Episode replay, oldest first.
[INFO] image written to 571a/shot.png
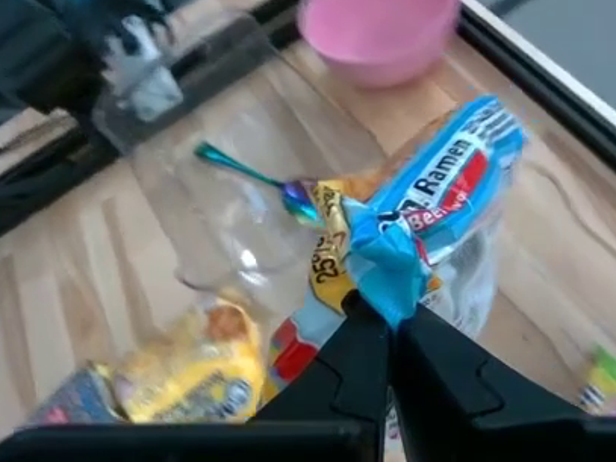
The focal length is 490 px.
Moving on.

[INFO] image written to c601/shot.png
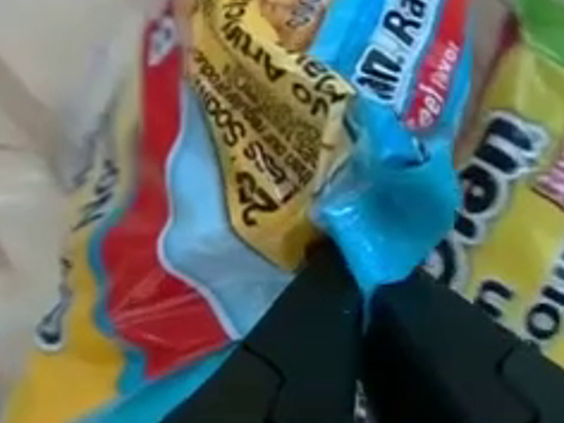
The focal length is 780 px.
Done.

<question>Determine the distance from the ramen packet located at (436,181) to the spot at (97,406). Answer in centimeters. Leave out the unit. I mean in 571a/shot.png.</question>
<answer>37.1</answer>
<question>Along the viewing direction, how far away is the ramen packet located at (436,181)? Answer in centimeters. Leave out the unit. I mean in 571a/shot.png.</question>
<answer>11.9</answer>
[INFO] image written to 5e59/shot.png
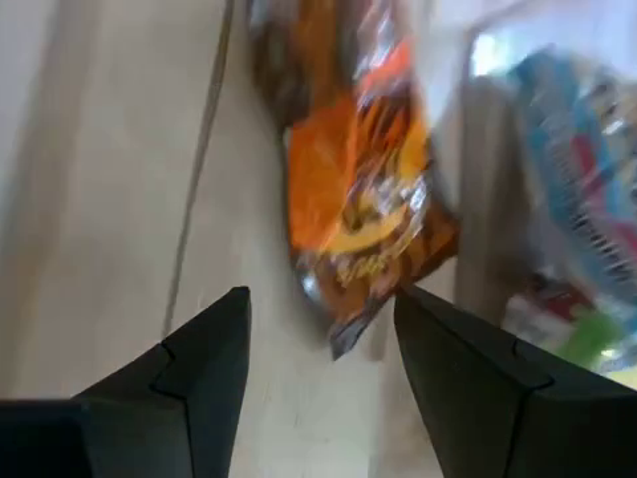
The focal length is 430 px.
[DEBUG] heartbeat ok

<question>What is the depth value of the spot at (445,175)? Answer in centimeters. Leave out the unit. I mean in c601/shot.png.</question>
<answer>11.0</answer>
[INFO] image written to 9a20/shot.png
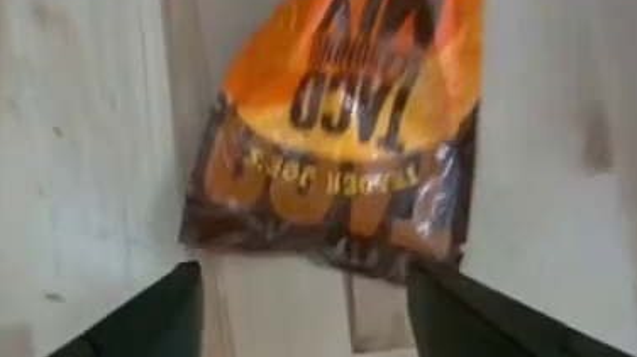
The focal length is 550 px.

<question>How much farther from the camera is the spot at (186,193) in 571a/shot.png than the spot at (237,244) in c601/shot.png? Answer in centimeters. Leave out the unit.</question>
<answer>42.0</answer>
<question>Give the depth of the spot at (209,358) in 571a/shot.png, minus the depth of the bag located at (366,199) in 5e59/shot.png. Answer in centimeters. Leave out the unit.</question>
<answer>23.5</answer>
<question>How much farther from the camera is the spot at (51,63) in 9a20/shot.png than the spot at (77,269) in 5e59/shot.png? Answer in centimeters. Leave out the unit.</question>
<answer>4.5</answer>
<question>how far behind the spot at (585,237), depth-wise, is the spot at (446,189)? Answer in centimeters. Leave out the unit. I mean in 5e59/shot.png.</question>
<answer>3.1</answer>
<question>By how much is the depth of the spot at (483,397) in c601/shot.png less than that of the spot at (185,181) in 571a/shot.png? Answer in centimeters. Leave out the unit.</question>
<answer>47.2</answer>
